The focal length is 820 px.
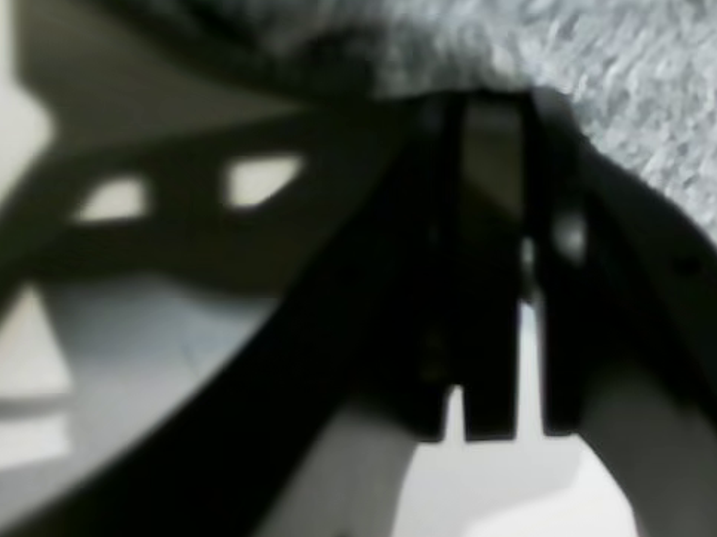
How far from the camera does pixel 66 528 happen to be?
0.194 feet

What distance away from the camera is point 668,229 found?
0.267 ft

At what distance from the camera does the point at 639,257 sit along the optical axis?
0.254 ft

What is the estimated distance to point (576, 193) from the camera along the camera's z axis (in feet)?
0.30
